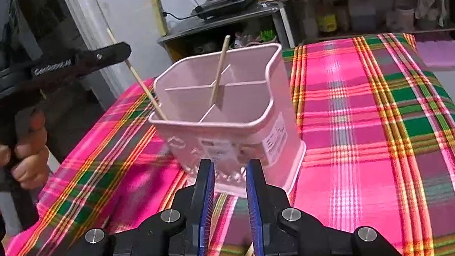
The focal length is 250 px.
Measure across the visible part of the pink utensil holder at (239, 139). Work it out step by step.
Physical size ≈ 17.3 cm
Opposite edges: (213, 53), (238, 196)
Size in the image = sqrt((238 - 213)^2 + (196 - 53)^2) = 145 px
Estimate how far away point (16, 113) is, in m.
0.149
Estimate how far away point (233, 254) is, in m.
0.216
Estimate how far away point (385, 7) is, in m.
1.134
